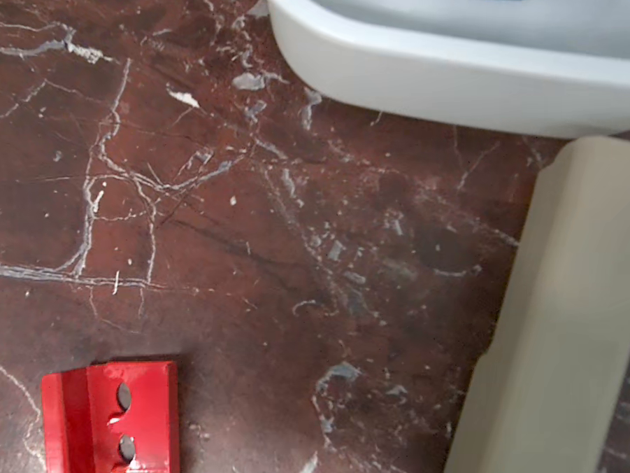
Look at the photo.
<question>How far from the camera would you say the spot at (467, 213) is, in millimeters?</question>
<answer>200 millimeters</answer>
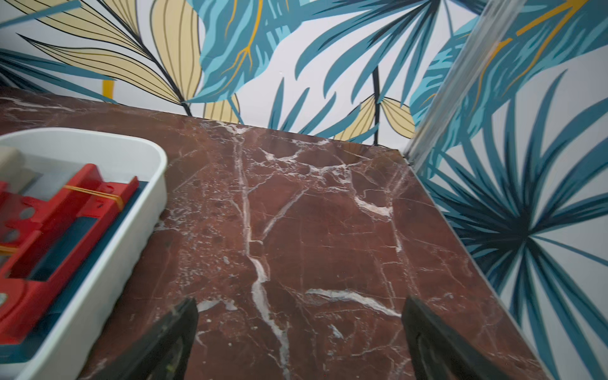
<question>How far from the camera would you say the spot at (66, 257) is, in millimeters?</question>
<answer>163 millimeters</answer>
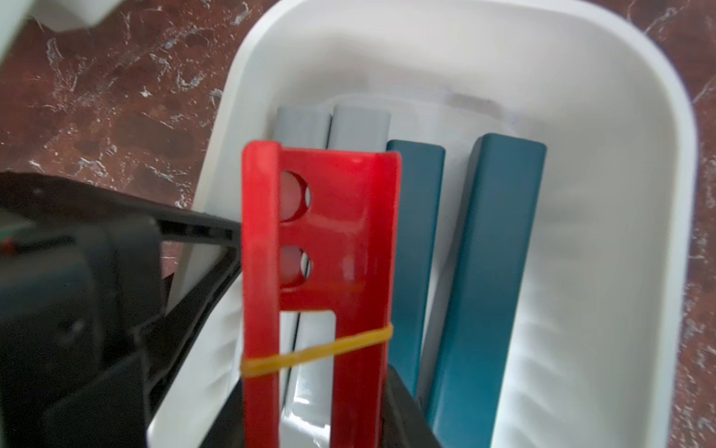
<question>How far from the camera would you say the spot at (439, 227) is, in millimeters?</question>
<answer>177 millimeters</answer>
